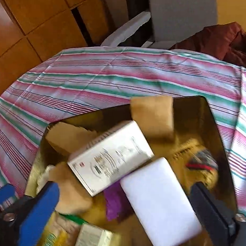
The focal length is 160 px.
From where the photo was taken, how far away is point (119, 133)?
197mm

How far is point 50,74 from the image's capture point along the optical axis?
0.572 m

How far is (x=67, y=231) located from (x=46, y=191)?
13.4 cm

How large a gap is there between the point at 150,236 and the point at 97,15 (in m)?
1.362

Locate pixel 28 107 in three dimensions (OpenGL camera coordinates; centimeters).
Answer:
(-30.9, 5.7, -47.5)

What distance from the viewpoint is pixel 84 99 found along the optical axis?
1.267 feet

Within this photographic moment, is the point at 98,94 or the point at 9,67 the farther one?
the point at 9,67

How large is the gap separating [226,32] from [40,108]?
0.606 m

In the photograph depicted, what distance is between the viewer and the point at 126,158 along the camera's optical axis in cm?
19.7

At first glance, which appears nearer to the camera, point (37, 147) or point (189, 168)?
point (189, 168)

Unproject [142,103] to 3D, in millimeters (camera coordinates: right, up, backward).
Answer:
(26, 26, -213)

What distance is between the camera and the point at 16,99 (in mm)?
558

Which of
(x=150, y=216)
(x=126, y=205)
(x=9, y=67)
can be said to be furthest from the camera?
(x=9, y=67)

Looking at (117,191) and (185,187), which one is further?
(117,191)

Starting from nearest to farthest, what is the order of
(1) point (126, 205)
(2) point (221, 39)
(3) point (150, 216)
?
1. (3) point (150, 216)
2. (1) point (126, 205)
3. (2) point (221, 39)

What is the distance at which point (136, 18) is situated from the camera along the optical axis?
0.752 m

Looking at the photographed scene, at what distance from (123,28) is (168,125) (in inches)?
26.06

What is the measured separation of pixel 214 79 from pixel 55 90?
1.431 feet

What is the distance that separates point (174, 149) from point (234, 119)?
136 millimetres

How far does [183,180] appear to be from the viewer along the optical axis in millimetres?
163

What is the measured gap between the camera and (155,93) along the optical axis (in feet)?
1.055

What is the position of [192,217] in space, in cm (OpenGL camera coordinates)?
(7.3, -9.8, -14.1)

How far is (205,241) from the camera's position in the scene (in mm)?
141
